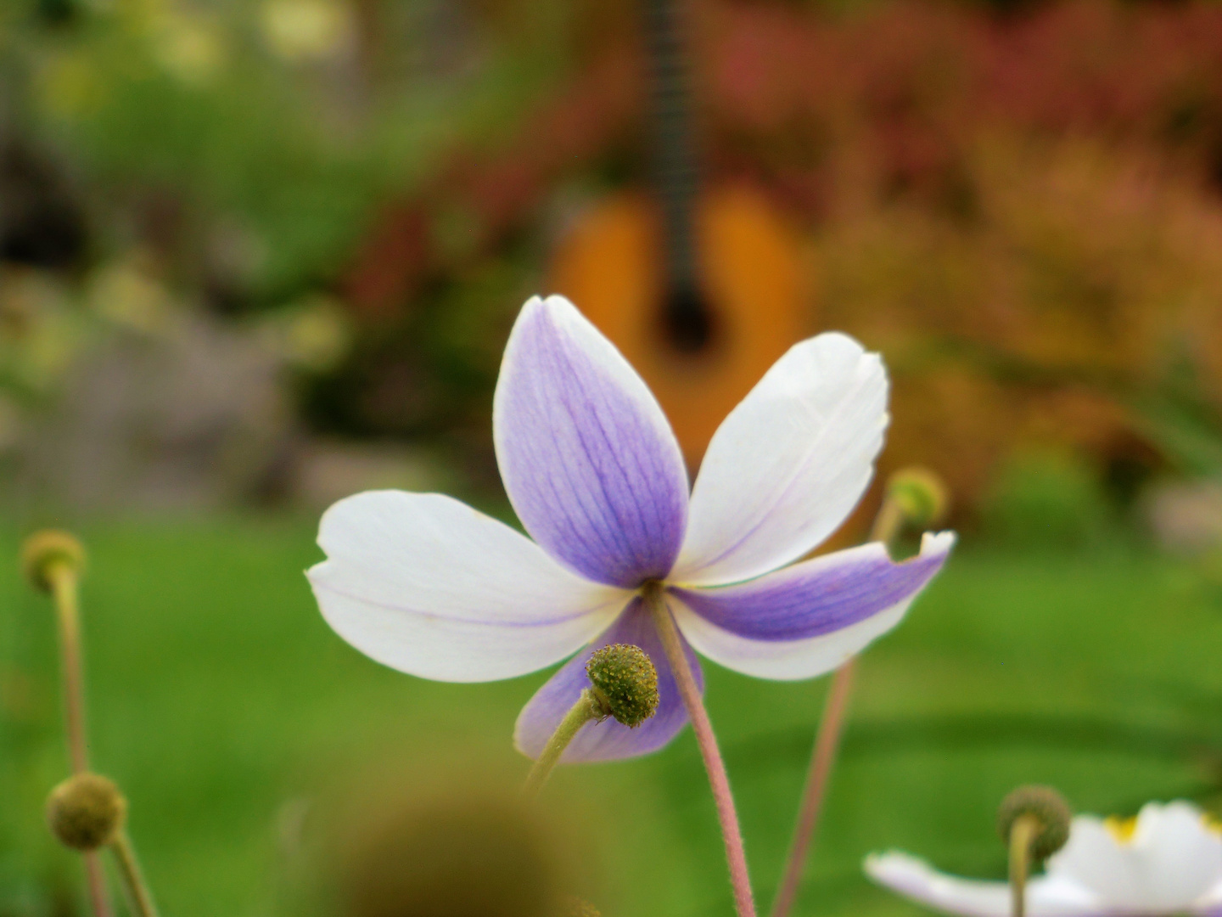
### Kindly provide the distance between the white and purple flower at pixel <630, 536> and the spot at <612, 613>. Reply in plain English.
The 3D distance between the white and purple flower at pixel <630, 536> and the spot at <612, 613> comes to 1.2 cm.

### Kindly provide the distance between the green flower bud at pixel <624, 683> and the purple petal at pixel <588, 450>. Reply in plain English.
The 3D distance between the green flower bud at pixel <624, 683> and the purple petal at pixel <588, 450> comes to 3.1 cm.

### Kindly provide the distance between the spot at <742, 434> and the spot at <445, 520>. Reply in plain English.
The 3D distance between the spot at <742, 434> and the spot at <445, 520> comes to 3.3 cm.

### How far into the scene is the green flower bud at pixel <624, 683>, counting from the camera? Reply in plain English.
The green flower bud at pixel <624, 683> is at a depth of 18.8 cm.

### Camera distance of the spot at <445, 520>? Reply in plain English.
The distance from the camera to the spot at <445, 520> comes out to 19.4 cm.

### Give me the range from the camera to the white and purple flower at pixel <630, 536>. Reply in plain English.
The camera depth at the white and purple flower at pixel <630, 536> is 21.4 cm.

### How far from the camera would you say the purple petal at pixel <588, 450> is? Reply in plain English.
The camera depth at the purple petal at pixel <588, 450> is 20.9 cm.

